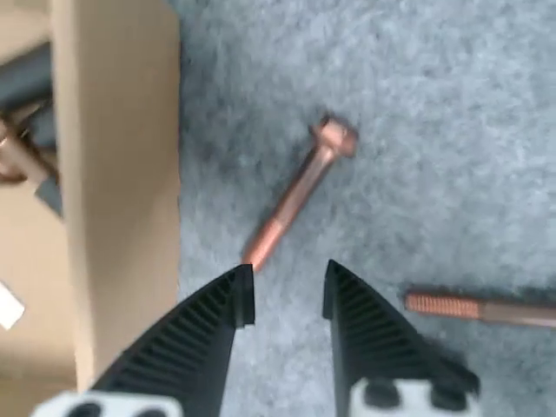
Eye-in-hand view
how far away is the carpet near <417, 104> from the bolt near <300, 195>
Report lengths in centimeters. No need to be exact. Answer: The distance is about 6 centimeters.
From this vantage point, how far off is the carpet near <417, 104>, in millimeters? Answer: 150 millimeters or so.
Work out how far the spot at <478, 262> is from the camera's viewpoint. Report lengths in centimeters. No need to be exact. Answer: Its depth is about 16 centimeters.
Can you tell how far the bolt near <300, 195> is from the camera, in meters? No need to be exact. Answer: Roughly 0.16 meters from the viewpoint.
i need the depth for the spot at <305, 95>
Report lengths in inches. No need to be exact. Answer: 6 inches.
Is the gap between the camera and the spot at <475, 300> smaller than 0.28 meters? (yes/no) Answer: yes
